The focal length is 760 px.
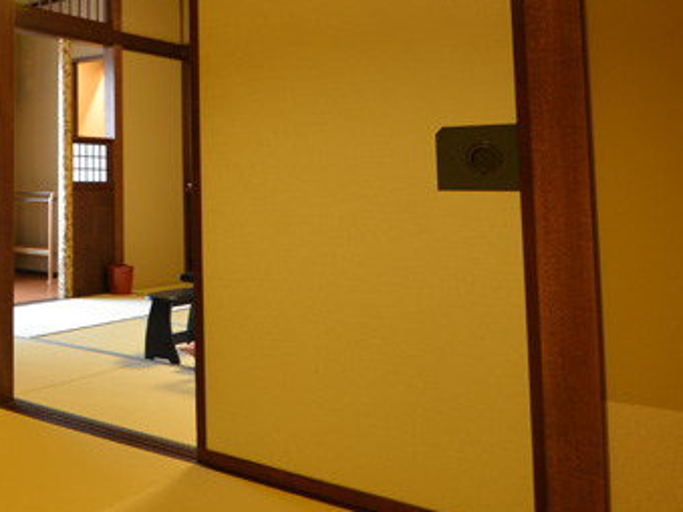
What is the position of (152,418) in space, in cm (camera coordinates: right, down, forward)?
(-72, 62, 289)

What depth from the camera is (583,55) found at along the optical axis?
2.04m

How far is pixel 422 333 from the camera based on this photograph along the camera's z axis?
86.4 inches

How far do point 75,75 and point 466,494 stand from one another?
530 centimetres

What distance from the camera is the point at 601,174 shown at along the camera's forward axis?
2051 millimetres

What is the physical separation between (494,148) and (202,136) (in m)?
0.83

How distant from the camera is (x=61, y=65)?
243 inches

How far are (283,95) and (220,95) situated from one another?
0.70ft

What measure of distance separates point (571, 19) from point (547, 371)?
81 cm

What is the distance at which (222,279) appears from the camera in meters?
2.42

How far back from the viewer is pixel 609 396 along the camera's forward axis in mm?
2075

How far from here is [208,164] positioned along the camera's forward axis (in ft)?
7.96

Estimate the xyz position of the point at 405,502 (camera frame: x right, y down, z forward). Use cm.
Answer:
(11, 63, 224)

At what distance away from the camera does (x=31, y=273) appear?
826 cm

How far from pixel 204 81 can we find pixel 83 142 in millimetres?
4297

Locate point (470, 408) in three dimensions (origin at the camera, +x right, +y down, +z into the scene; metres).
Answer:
(0.26, 0.37, 2.17)

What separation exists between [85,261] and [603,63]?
5.03 metres

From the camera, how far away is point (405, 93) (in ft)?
7.13
